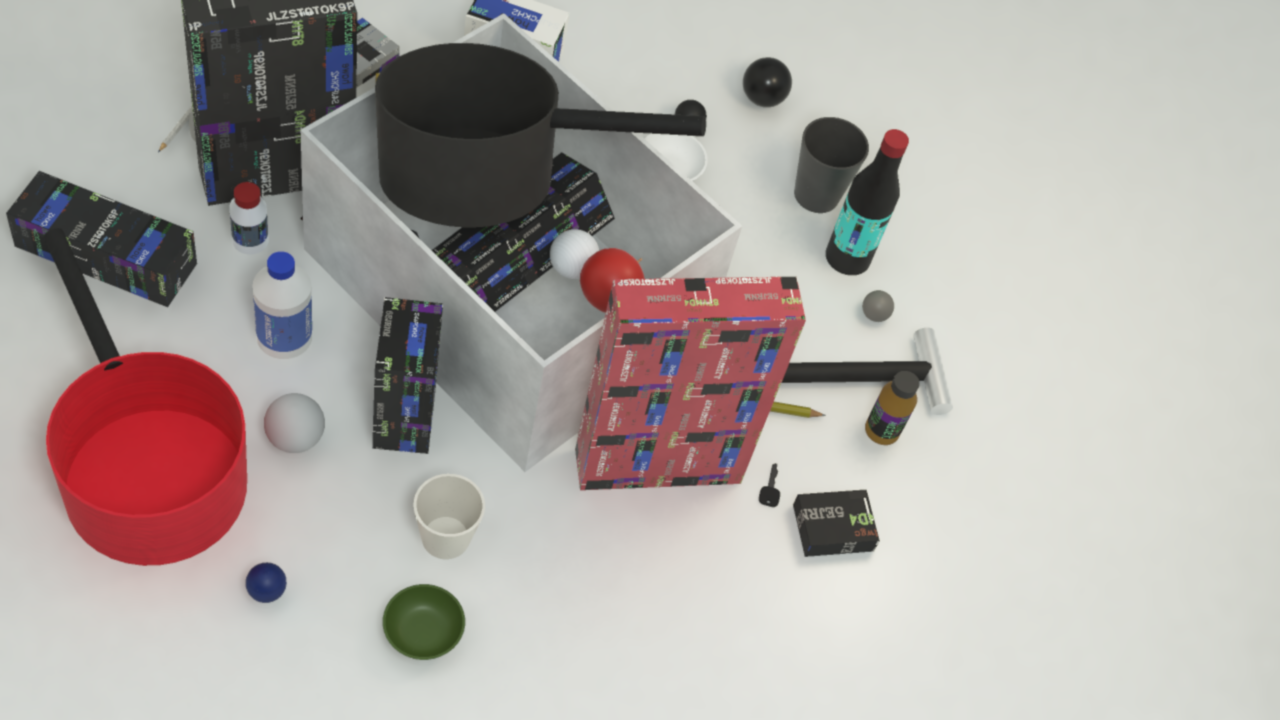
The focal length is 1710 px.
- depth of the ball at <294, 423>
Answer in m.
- The camera is separated from the ball at <294, 423> by 1.87m.
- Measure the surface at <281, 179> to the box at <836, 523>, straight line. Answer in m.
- The box at <836, 523> lies at a distance from the surface at <281, 179> of about 0.79m.
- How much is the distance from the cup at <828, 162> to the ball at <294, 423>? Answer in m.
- Taking depth into account, the cup at <828, 162> and the ball at <294, 423> are 0.79m apart.
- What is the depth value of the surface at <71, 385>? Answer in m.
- The camera's distance to the surface at <71, 385> comes out to 1.80m.
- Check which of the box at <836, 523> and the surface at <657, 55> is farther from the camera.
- Between the box at <836, 523> and the surface at <657, 55>, the one lying at greater depth is the surface at <657, 55>.
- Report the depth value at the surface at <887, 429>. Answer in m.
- The estimated depth of the surface at <887, 429> from the camera is 2.01m.
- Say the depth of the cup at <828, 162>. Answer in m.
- Relative to the camera, the cup at <828, 162> sits at a depth of 2.23m.
